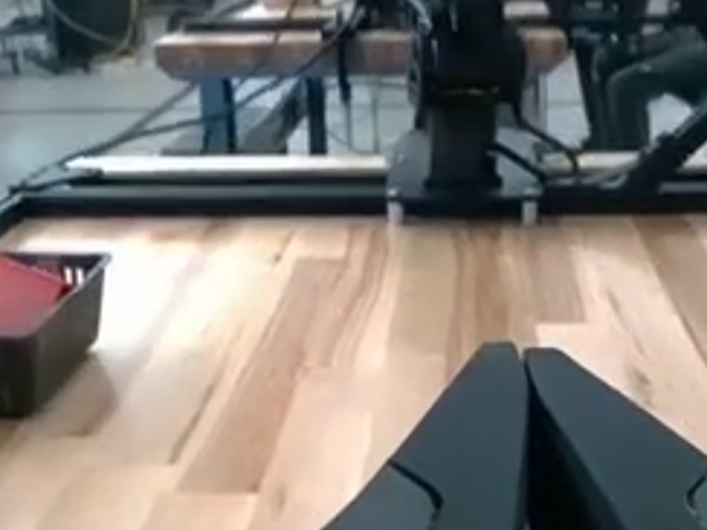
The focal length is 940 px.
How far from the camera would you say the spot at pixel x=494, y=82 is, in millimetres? about 714mm
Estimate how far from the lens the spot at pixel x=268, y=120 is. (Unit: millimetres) about 2240mm
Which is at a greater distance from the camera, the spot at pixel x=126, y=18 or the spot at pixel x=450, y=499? the spot at pixel x=126, y=18
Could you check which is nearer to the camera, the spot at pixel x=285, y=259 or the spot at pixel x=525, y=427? the spot at pixel x=525, y=427
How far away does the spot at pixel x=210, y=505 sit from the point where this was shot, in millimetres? about 414mm
